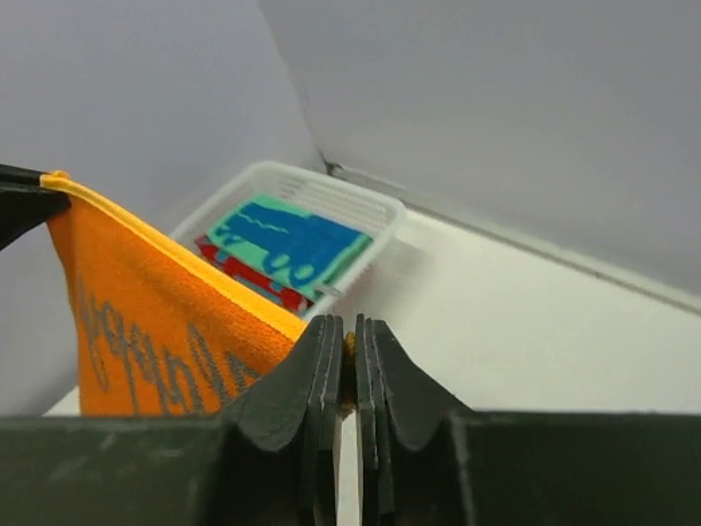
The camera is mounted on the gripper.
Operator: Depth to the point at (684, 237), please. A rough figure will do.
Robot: 24 inches
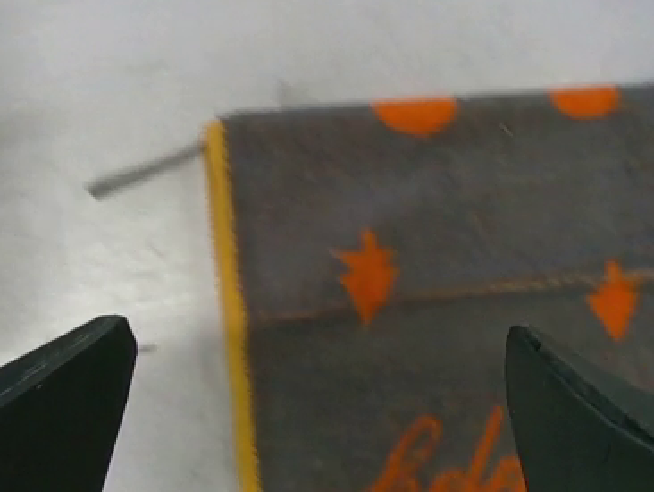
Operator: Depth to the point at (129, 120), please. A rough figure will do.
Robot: 12 inches
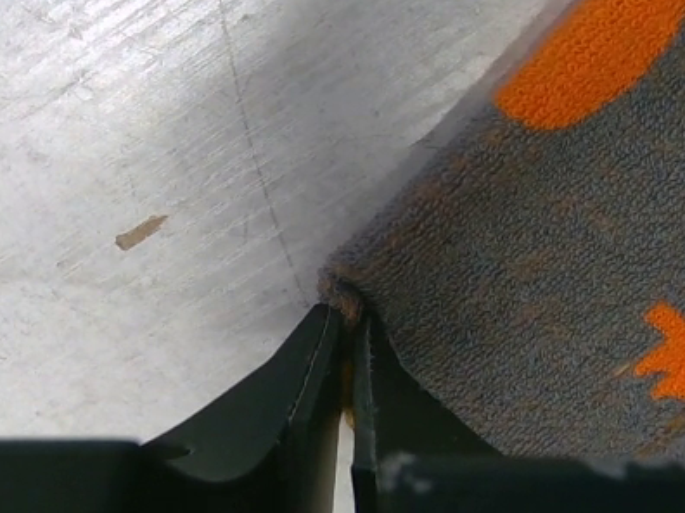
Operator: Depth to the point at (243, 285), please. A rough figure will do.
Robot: 6 inches
